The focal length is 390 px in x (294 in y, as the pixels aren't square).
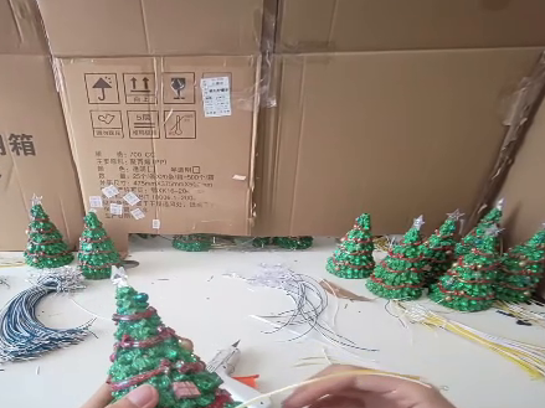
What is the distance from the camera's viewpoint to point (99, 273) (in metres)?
0.727

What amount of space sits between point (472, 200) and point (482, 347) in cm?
46.7

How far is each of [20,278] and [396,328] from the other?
0.714 meters

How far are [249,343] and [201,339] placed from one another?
0.072 metres

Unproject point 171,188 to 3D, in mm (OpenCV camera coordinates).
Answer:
(-216, -40, 856)

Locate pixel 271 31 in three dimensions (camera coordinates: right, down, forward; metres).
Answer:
(-0.012, -0.358, 0.781)

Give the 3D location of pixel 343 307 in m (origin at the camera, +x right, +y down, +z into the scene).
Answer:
(0.131, 0.247, 0.698)

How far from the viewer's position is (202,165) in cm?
85.2

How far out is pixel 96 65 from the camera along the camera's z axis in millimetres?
778

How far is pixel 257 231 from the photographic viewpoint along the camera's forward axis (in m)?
0.921

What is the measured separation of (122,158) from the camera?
83.0 cm

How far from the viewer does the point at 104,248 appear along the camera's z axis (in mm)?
738

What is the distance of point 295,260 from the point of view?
916 mm

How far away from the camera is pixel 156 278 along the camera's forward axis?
0.767 m

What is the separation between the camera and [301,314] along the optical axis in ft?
2.139
